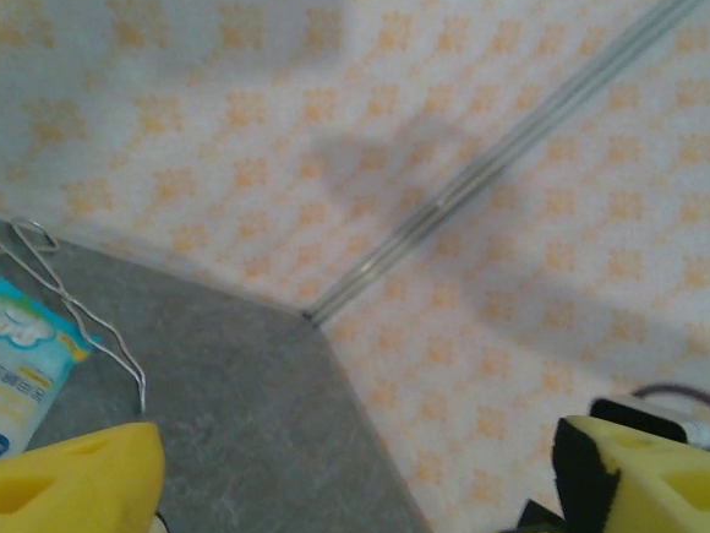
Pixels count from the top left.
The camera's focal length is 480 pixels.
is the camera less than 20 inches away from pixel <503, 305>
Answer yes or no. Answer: No.
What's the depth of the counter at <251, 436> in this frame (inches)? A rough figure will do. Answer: 21
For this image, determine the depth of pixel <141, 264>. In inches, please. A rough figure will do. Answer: 23
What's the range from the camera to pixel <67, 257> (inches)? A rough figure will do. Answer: 19
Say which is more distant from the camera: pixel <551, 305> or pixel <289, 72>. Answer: pixel <551, 305>
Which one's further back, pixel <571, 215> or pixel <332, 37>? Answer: pixel <571, 215>
